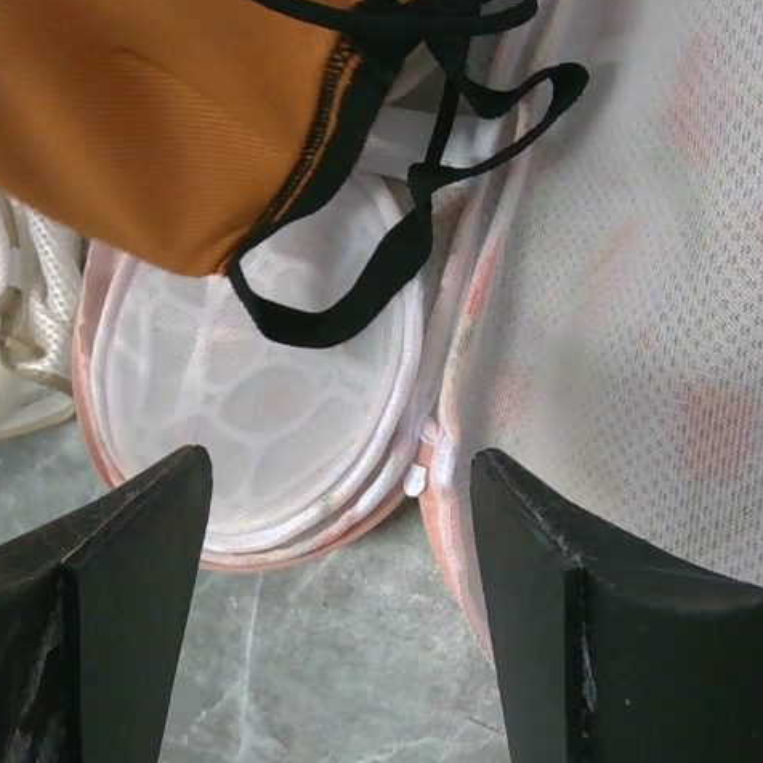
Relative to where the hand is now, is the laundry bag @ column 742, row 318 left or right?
right
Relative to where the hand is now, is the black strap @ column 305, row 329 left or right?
left
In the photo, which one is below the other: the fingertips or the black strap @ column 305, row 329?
the fingertips
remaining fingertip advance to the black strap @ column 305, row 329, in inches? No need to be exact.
about 3 inches
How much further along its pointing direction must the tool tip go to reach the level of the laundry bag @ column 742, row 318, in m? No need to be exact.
about 0.02 metres
